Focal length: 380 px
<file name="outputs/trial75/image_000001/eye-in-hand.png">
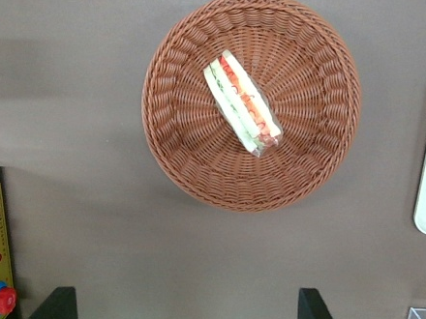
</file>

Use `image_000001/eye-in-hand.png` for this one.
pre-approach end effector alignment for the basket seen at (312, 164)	15.1 cm right, then 0.2 cm up
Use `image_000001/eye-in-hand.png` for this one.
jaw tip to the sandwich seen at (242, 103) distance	32.8 cm
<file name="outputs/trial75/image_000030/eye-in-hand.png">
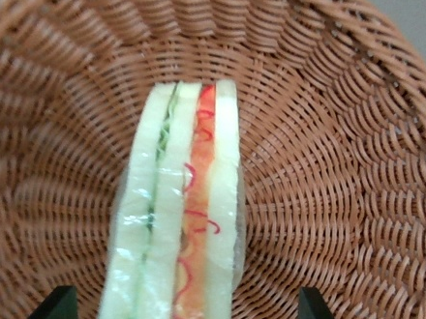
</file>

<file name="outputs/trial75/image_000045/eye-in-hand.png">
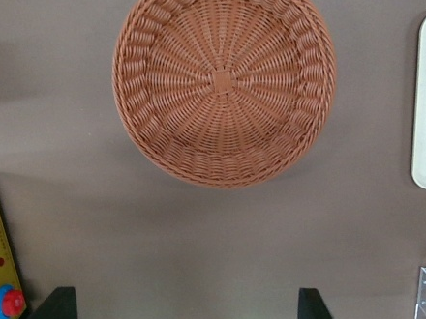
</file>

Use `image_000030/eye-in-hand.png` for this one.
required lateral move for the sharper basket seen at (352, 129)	right
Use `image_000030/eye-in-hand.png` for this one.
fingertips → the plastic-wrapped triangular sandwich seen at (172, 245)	3.4 cm
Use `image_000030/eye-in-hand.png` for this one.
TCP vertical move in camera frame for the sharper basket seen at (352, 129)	up
